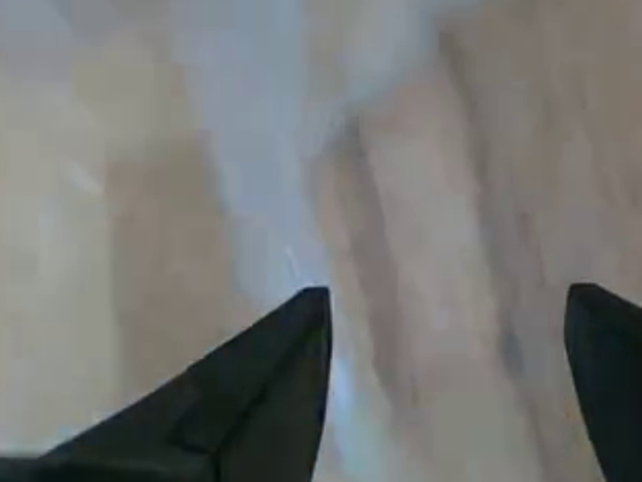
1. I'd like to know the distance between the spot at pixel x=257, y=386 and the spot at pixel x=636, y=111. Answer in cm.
It comes to 16.5 centimeters.
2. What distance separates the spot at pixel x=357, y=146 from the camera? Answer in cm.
I'd estimate 19.0 centimeters.
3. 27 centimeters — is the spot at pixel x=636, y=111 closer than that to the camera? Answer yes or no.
Yes
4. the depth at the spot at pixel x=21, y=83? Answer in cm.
I'd say 20.2 centimeters.
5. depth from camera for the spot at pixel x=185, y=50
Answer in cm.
Approximately 20.2 centimeters.
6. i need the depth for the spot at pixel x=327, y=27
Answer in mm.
That's 201 millimeters.
